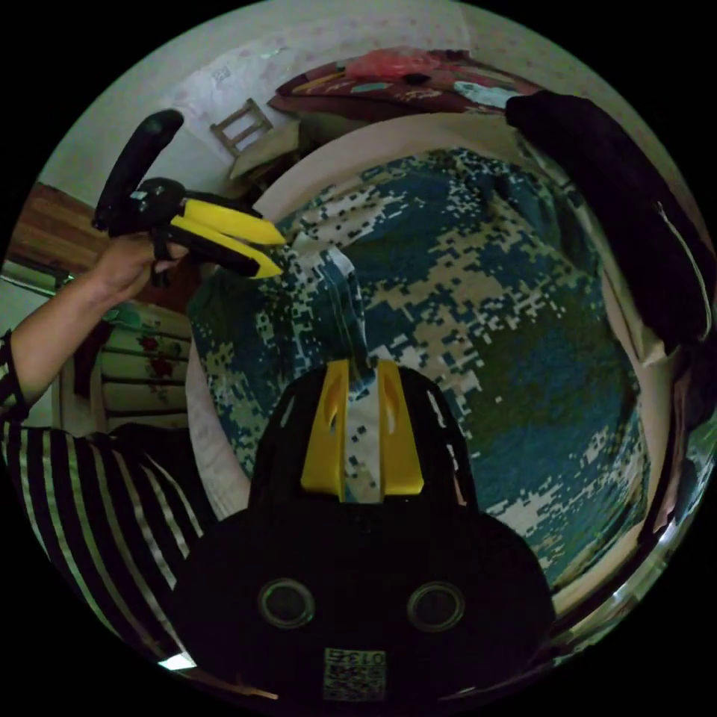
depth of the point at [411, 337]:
0.209 m.
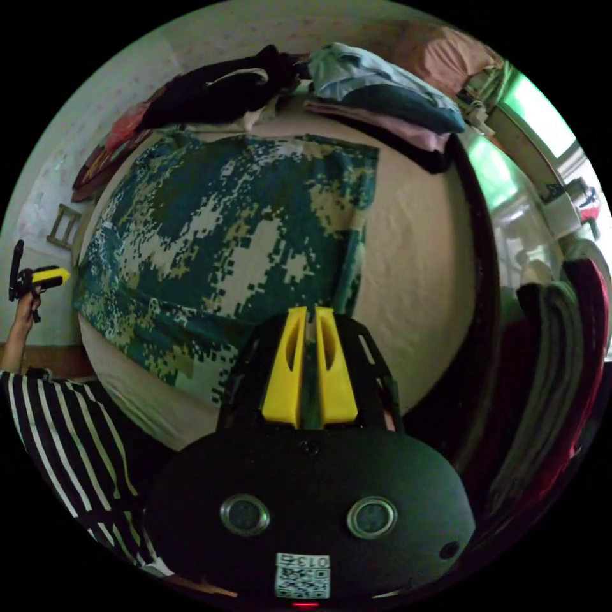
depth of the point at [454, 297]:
0.240 m.
